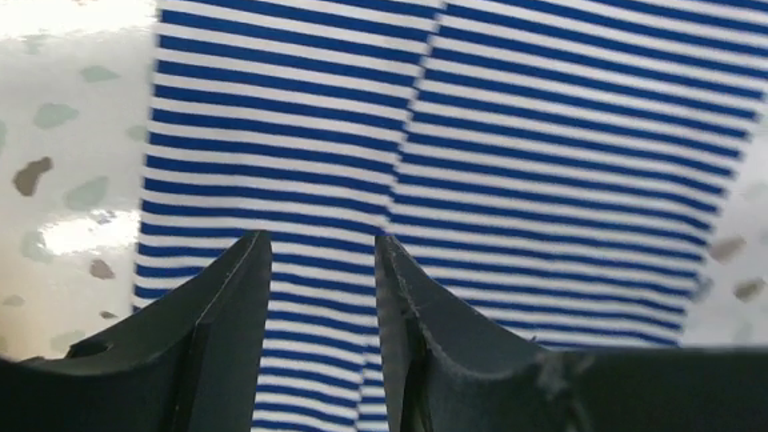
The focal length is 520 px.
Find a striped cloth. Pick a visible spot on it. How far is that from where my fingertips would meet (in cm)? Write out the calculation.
Where the fingertips would meet: pixel (321, 241), depth ≈ 14.8 cm
Striped cloth: pixel (496, 64), depth ≈ 23.4 cm
Ahead = object depth - fingertip depth = 23.4 - 14.8 = 8.6 cm
Right of the fingertips ≈ 7.4 cm
Down from the fingertips ≈ -6.5 cm
Distance = √(ahead² + right² + down²) = √(8.6² + 7.4² + (-6.5)²) = 13.1 cm
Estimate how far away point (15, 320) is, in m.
0.224
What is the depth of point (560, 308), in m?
0.267
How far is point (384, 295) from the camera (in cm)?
10.9
